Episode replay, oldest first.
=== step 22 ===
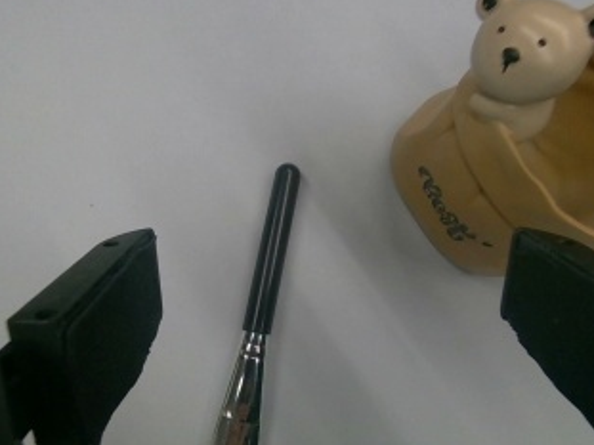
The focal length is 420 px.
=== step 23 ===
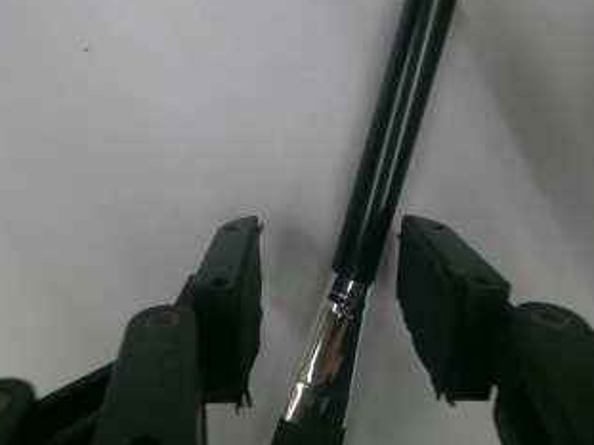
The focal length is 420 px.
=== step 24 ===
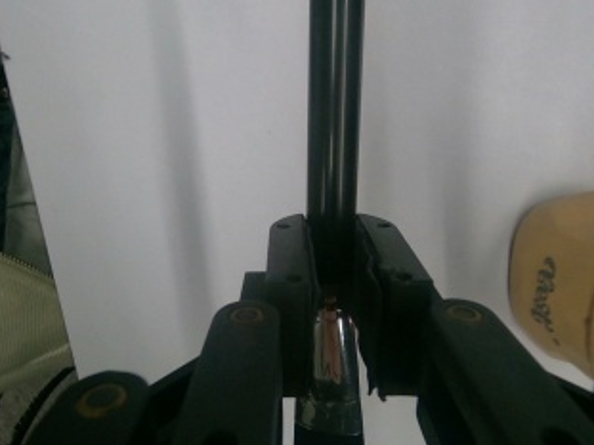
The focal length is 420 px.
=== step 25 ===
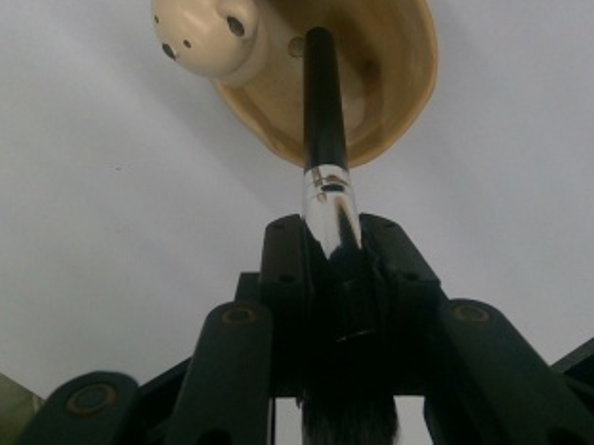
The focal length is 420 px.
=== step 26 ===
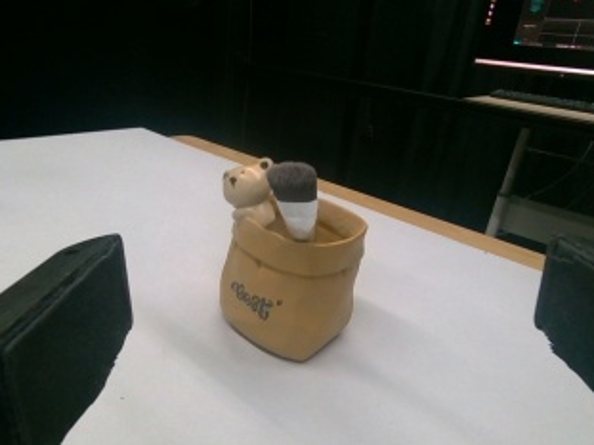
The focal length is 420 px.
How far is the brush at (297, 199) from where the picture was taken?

18.4 centimeters

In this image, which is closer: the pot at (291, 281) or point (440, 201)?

The pot at (291, 281)

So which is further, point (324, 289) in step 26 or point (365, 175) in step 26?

Point (365, 175) in step 26

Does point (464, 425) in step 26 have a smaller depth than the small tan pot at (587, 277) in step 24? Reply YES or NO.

NO

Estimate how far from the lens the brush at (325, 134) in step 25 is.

12.5 centimeters

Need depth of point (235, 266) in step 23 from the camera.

7.5 centimeters

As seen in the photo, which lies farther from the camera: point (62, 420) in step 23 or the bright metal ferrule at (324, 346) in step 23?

The bright metal ferrule at (324, 346) in step 23

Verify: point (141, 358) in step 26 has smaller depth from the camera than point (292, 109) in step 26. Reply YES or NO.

YES

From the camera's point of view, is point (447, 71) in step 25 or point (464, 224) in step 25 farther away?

Point (464, 224) in step 25

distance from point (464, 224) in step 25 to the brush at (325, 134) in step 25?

15.0 centimeters

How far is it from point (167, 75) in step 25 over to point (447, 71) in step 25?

13.8 centimeters

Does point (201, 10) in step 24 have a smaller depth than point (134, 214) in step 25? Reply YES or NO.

YES

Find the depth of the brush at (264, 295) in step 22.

17.1 centimeters

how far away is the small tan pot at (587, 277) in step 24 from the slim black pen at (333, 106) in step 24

14.6 centimeters

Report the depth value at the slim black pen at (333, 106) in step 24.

8.2 centimeters

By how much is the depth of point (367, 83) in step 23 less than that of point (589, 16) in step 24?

9.2 centimeters

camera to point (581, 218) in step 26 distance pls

145.0 centimeters

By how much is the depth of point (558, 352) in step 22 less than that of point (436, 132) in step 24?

12.5 centimeters

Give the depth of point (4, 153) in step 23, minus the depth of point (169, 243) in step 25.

-12.0 centimeters

